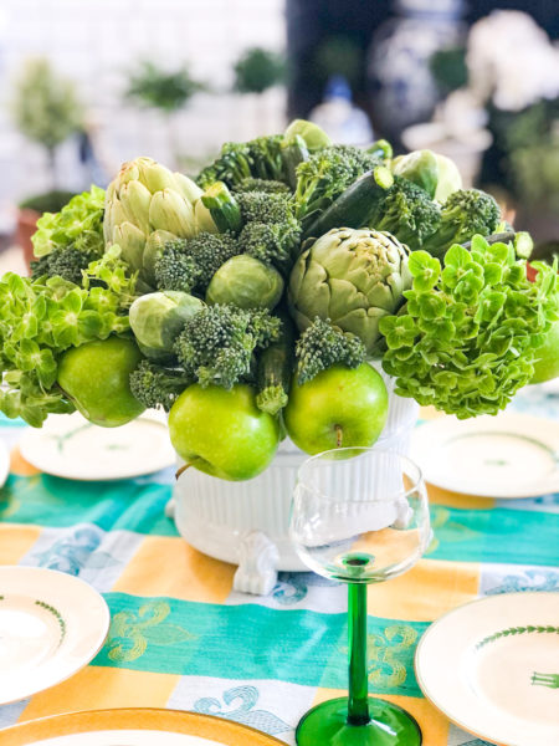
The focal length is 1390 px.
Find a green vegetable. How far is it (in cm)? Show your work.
Position in the image: (350, 282)
Opposite edges: (290, 302), (406, 264)
Apparent span = sqrt((406 - 290)^2 + (302 - 264)^2) = 122 px
True span: about 9.5 cm
Distance = focal length * true span / apparent span = 1390 * 9.5 / 122 = 108.2 cm
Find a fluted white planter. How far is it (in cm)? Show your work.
Position in the image: (262, 506)
Opposite edges: (198, 548), (416, 407)
Apparent span = sqrt((416 - 198)^2 + (548 - 407)^2) = 260 px
True span: about 22.3 cm
Distance = focal length * true span / apparent span = 1390 * 22.3 / 260 = 119.2 cm
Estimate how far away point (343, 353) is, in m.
1.05
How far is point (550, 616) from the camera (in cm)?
107.5
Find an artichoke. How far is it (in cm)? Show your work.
Position in the image: (152, 213)
Opposite edges: (123, 257), (177, 173)
Apparent span = sqrt((177 - 123)^2 + (257 - 173)^2) = 100 px
True span: about 8.1 cm
Distance = focal length * true span / apparent span = 1390 * 8.1 / 100 = 112.6 cm
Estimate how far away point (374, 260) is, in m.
1.07
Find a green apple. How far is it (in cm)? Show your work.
Position in the image: (224, 430)
Opposite edges: (172, 407), (273, 454)
Apparent span = sqrt((273 - 172)^2 + (454 - 407)^2) = 111 px
True span: about 8.5 cm
Distance = focal length * true span / apparent span = 1390 * 8.5 / 111 = 106.4 cm
